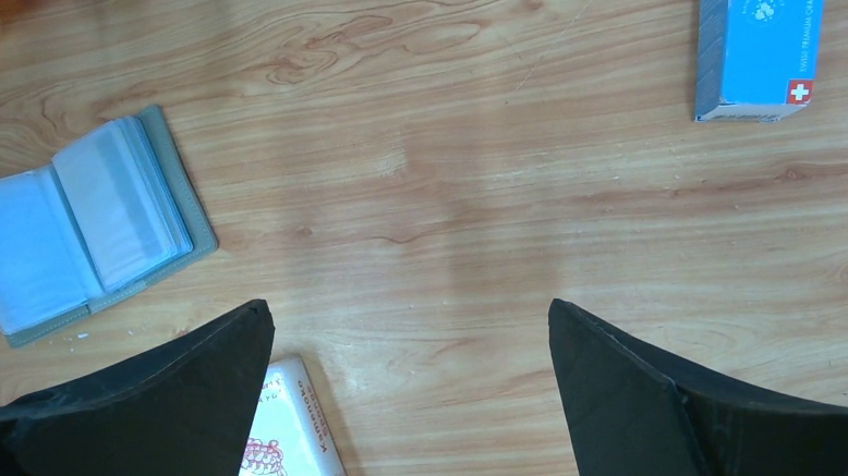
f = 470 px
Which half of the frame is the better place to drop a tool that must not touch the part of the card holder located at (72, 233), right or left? right
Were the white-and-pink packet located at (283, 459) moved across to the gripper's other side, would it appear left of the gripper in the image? no
